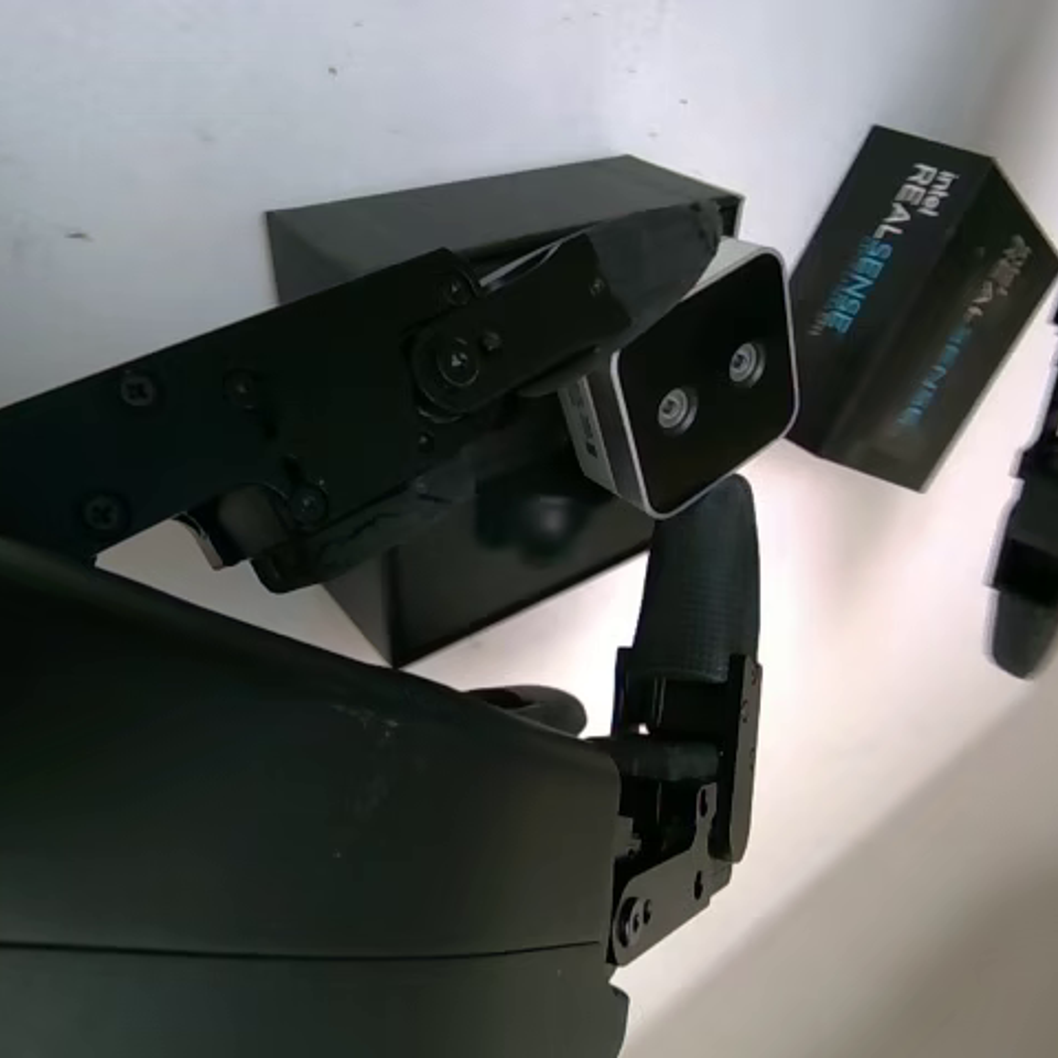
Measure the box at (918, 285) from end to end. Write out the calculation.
Physical span ≈ 9.0 cm
Opposite edges: (825, 456), (988, 159)
Span in the image = √((988 − 825)² + (456 − 159)²) = 339 px
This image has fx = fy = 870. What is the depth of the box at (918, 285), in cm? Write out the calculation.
Distance from the camera = focal length × physical span ÷ span in the image = 870 × 9.0 ÷ 339 = 23.1 cm
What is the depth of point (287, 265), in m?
0.16
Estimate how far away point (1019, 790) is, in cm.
91.5
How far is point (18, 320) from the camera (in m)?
0.14
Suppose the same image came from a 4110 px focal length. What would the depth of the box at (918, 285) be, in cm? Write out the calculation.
Distance from the camera = focal length × physical span ÷ span in the image = 4110 × 9.0 ÷ 339 = 109.1 cm
